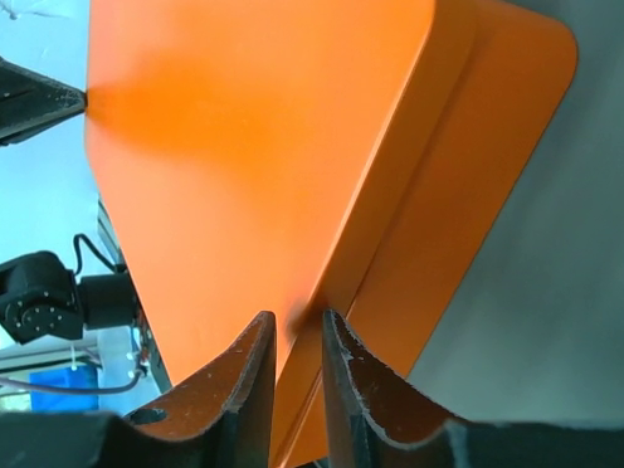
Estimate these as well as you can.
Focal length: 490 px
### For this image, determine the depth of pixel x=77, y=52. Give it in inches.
29.2

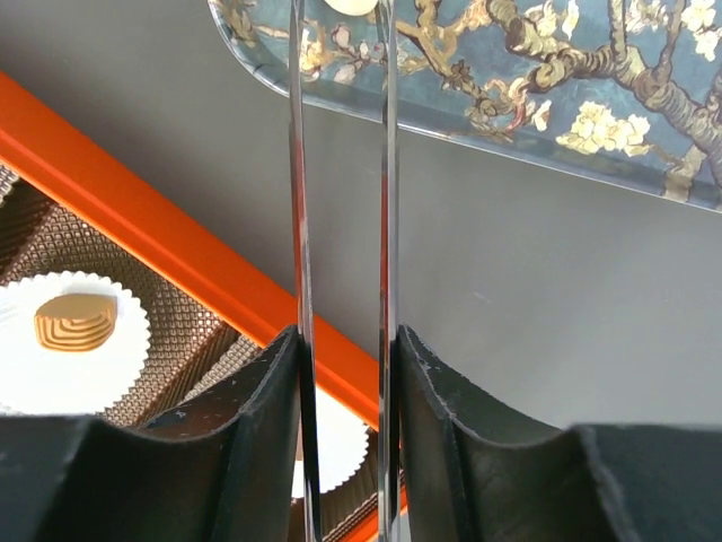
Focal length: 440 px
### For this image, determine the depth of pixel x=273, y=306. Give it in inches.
7.7

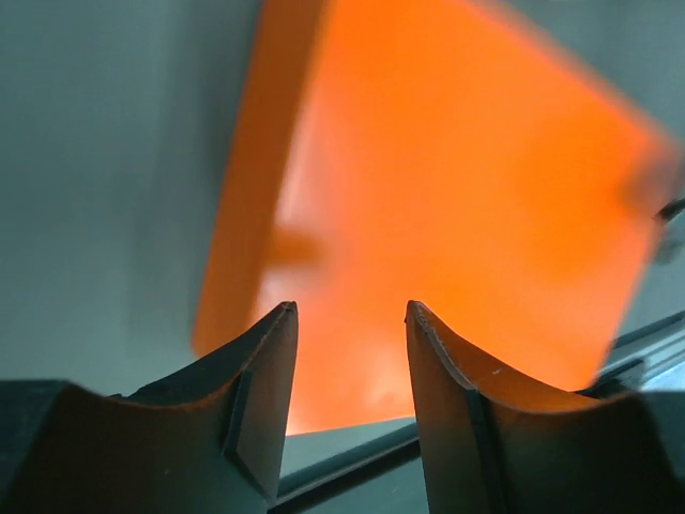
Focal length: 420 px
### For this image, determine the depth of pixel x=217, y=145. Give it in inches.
7.7

